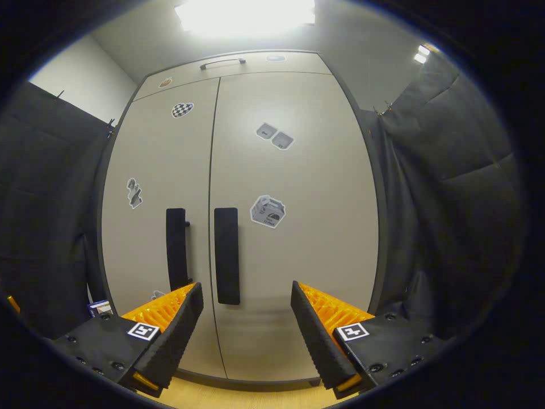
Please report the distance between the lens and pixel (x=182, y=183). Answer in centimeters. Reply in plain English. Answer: The camera sees pixel (x=182, y=183) at a depth of 25.6 centimeters.
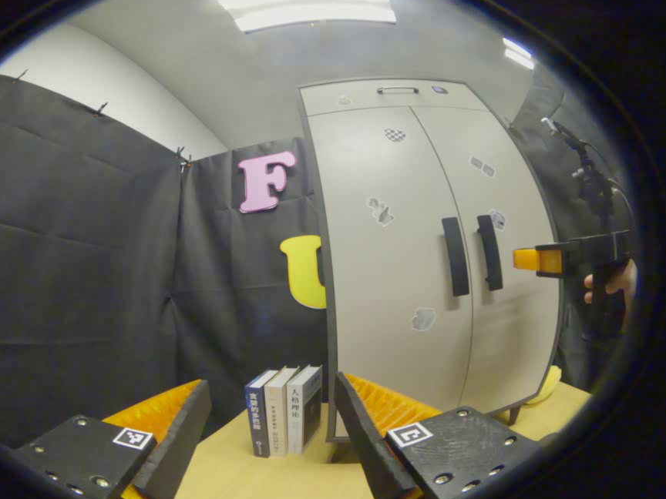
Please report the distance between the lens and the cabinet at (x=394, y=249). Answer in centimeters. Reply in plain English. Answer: The camera sees the cabinet at (x=394, y=249) at a depth of 43.6 centimeters.
